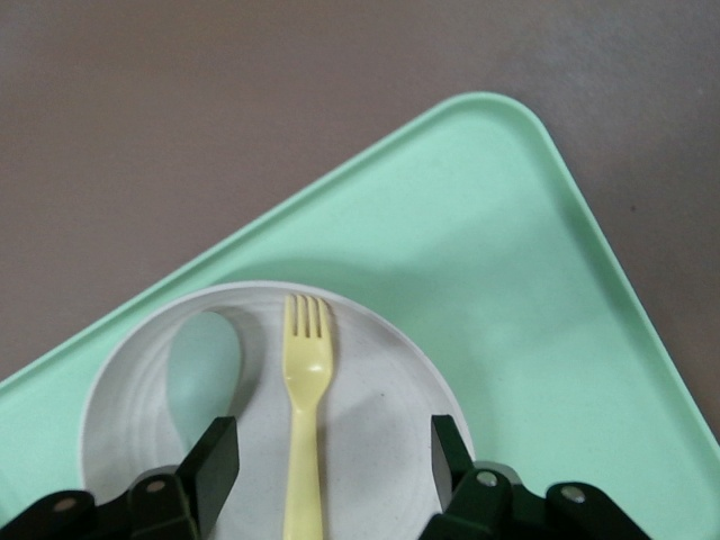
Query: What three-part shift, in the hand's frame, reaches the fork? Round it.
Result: 2 cm left, 2 cm up, 6 cm forward
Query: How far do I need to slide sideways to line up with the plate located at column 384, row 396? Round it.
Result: 2 cm right
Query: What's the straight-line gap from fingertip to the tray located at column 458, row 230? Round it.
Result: 11 cm
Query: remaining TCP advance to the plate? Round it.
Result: 6 cm
